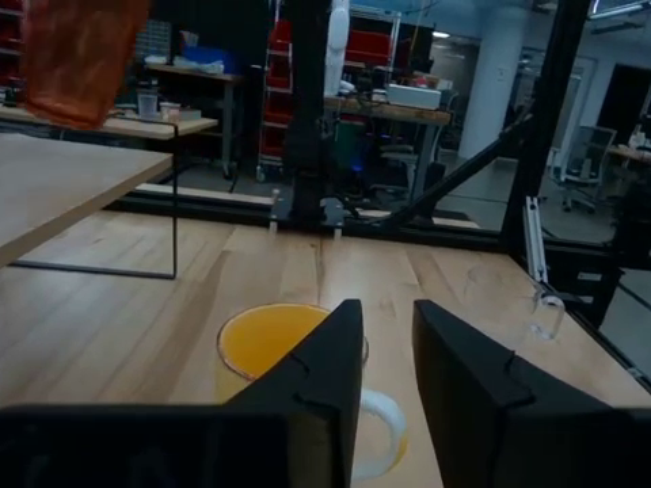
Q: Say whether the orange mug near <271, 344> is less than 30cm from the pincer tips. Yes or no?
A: Yes.
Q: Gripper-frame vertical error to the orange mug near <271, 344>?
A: Down 10.2cm.
